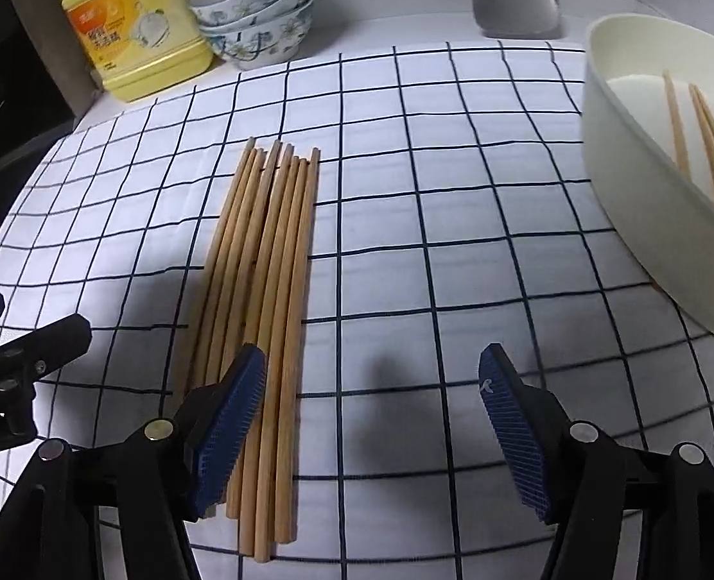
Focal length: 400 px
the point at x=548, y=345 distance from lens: 17.2 centimeters
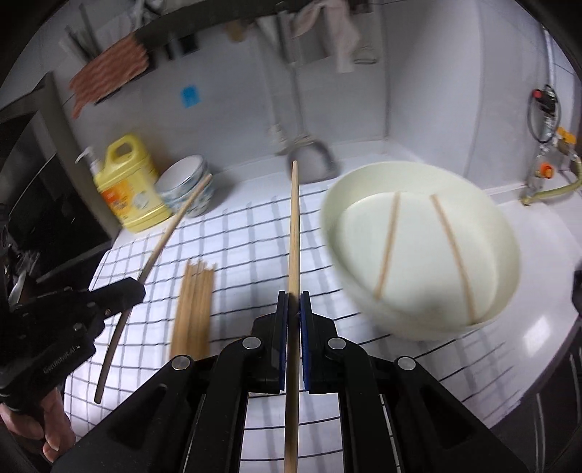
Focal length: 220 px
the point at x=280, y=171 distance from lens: 50.0 centimeters
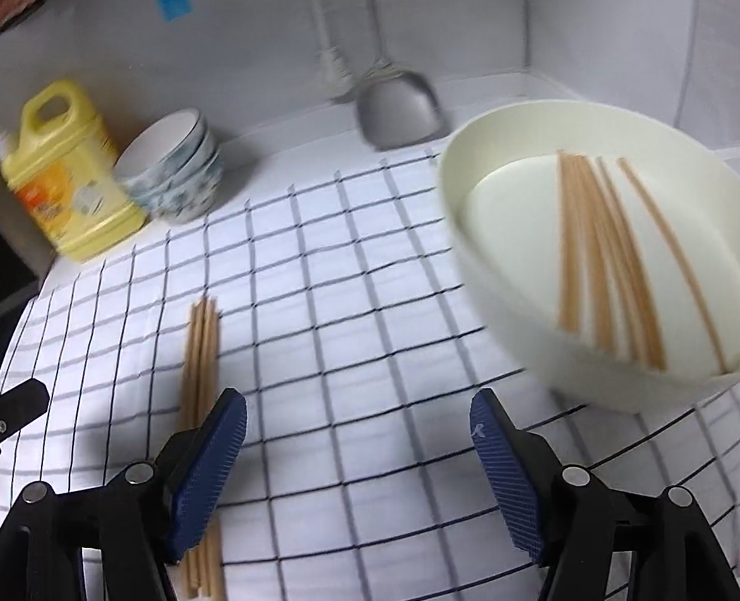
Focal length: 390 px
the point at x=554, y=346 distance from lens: 16.9 centimeters
